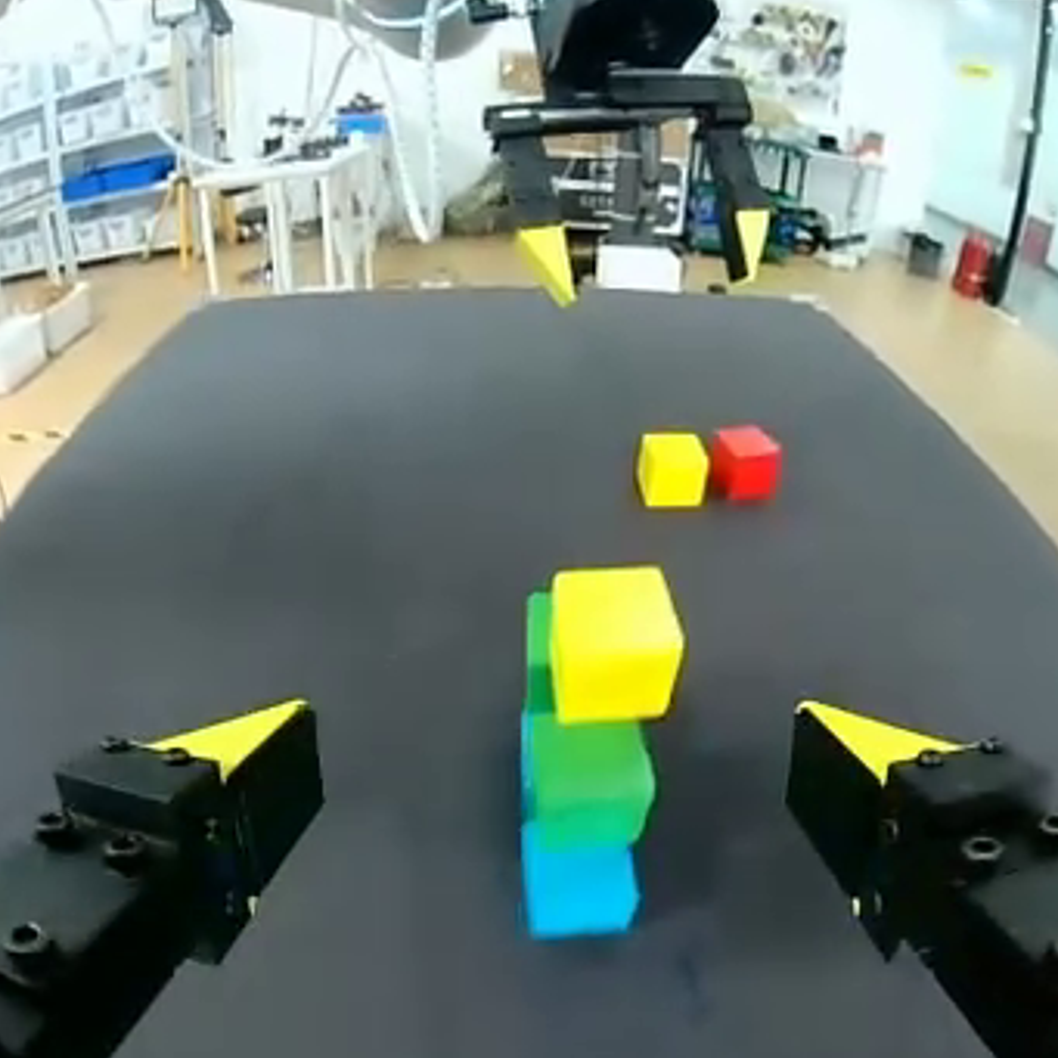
In a Cartesian frame with y pointing up over the image, would subtracting the y of the green cube located at (591, 767) from the y of the red cube located at (749, 457) give a negative or positive number? Format: JSON
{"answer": "positive"}
Does `assert z(the yellow cube located at (615, 631)) >= z(the red cube located at (749, 457))` pass, with z the distance along the camera's optical axis? Format: JSON
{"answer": "no"}
Is the claim 'the green cube located at (591, 767) is nearer the camera than the red cube located at (749, 457)' true? Format: JSON
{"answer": "yes"}
To move the red cube located at (749, 457) toward the middle of the image, do I slide it left or right? Format: JSON
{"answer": "left"}
